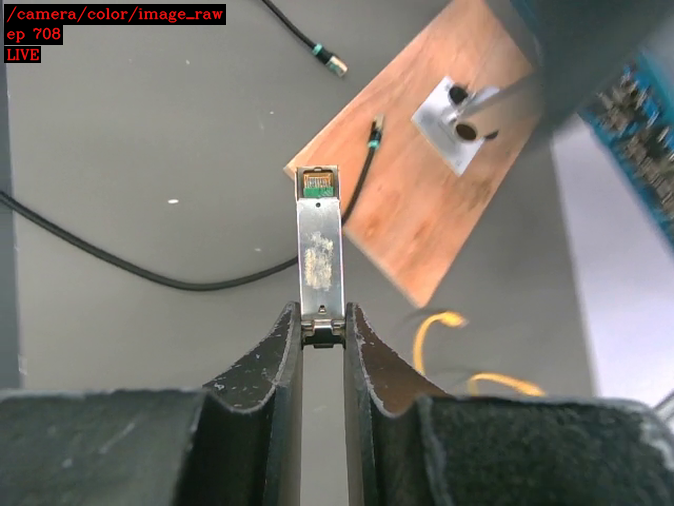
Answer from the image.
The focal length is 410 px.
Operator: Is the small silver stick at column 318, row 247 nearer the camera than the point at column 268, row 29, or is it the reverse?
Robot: small silver stick at column 318, row 247
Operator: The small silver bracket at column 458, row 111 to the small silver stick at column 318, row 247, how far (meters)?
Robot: 0.437
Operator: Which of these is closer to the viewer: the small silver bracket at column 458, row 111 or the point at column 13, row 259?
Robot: point at column 13, row 259
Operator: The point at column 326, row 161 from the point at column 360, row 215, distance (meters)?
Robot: 0.068
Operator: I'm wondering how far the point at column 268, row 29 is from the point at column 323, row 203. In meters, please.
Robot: 0.404
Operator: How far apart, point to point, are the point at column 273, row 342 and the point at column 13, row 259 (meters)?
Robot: 0.317
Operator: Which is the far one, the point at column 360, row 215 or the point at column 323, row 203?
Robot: point at column 360, row 215
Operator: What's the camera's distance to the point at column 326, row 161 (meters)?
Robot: 0.444
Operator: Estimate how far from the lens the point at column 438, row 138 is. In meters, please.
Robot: 0.526
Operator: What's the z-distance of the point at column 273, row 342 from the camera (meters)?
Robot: 0.104
